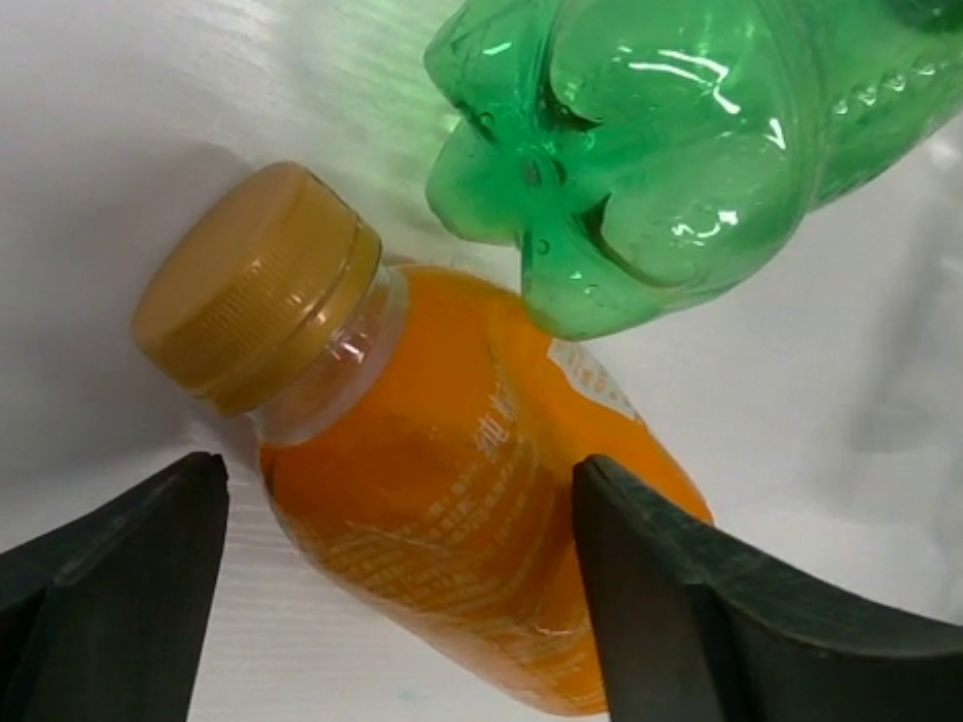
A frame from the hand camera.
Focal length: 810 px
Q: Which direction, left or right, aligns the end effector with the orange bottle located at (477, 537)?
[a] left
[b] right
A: [b] right
